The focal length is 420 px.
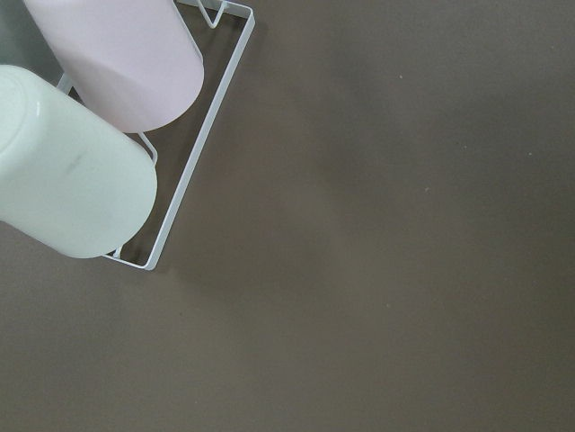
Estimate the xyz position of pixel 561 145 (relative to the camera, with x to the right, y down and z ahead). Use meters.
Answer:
(0.209, -0.056, 0.319)

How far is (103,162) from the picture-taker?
201 mm

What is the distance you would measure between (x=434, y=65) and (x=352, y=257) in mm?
173

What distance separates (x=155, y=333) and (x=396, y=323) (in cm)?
17.4

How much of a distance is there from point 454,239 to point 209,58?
0.246 meters

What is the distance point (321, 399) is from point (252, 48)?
0.282m

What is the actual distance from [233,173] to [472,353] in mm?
218

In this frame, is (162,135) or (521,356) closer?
(521,356)

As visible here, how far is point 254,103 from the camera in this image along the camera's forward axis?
0.343 metres

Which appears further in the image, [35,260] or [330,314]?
[35,260]

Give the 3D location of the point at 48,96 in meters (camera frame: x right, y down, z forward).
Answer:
(-0.103, -0.052, 0.180)

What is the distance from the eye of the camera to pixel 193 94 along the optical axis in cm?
24.7

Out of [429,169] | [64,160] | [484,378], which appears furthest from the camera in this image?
[429,169]

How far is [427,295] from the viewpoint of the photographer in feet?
0.983

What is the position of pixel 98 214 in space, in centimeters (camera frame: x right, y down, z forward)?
(-9.5, -0.2, 20.9)

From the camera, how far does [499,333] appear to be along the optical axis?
29.1 cm

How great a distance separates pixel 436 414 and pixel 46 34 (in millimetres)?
318

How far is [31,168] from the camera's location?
0.171 m

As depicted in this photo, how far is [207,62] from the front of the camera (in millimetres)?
354

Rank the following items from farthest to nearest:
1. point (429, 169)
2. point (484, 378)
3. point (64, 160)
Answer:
1. point (429, 169)
2. point (484, 378)
3. point (64, 160)

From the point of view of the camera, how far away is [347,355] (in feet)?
0.963

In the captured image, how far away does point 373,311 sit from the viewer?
29.9cm

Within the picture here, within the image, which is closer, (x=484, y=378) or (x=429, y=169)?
(x=484, y=378)
